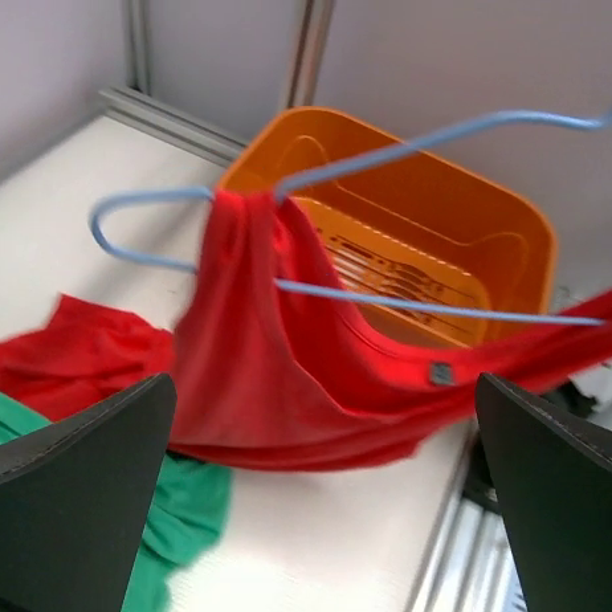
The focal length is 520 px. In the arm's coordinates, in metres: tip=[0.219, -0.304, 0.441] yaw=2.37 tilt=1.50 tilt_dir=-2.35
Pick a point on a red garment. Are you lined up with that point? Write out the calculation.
Red garment: pixel (289, 384)
Where the gripper would land, going straight down: (238, 596)
Gap right in the image ~ 0.008 m
Gap up in the image ~ 0.087 m
Image right, in the arm's axes = (cos(yaw), sin(yaw)) = (cos(2.37), sin(2.37)) = (-0.717, 0.697)
Image up, in the arm's axes = (-sin(yaw), cos(yaw)) = (-0.697, -0.717)
Move = gap right * image right + gap up * image up = 0.008 * (-0.717, 0.697) + 0.087 * (-0.697, -0.717) = (-0.066, -0.057) m
New position = tip + move = (0.219, -0.304) + (-0.066, -0.057) = (0.153, -0.361) m
Length of the move = sqrt((-0.066)**2 + (-0.057)**2) = 0.087 m
Lined up (within 0.02 m)? 0.087 >= 0.02, so no
